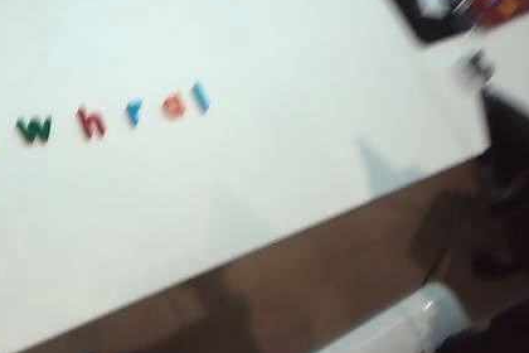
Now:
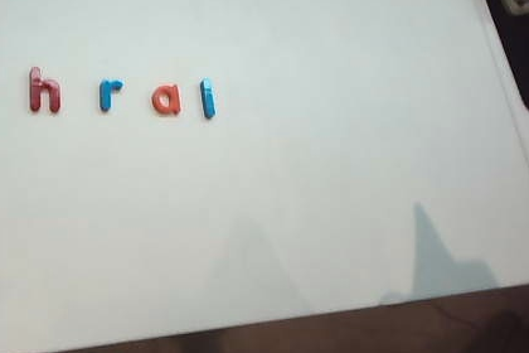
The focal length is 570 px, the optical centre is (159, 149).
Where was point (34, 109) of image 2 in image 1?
[87, 138]
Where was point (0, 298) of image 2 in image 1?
[106, 268]
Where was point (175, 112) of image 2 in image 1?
[181, 114]
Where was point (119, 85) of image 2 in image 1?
[140, 103]
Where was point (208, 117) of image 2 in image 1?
[204, 111]
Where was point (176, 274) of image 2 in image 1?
[211, 225]
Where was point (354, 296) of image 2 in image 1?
[327, 210]
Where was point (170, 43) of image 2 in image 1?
[162, 65]
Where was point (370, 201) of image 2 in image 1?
[323, 142]
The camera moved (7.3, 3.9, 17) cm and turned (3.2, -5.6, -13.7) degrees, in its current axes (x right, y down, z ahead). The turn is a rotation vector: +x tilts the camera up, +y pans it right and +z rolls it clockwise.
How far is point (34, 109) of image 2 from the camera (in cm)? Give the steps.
Same point in image 1: (87, 138)
Lens distortion: small
Without the rotation = (87, 138) rotated by (-3.2, 5.6, 13.7) degrees = (143, 160)
Disparity in x = 143 - 34 = 109 px
Pixels from centre = 143 - 159 = -16 px
Depth = (focal length · move right - pixels from centre · move ahead) / disparity = (570 · 7.3 - (-16) · 17) / 109 = (4161 - (-272)) / 109 = 4433 / 109 = 40.7 cm
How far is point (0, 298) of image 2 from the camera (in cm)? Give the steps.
Same point in image 1: (106, 268)
Lens distortion: small
Without the rotation = (106, 268) rotated by (-3.2, 5.6, 13.7) degrees = (130, 291)
Disparity in x = 130 - 0 = 130 px
Pixels from centre = 130 - 159 = -29 px
Depth = (focal length · move right - pixels from centre · move ahead) / disparity = (570 · 7.3 - (-29) · 17) / 130 = (4161 - (-493)) / 130 = 4654 / 130 = 35.8 cm
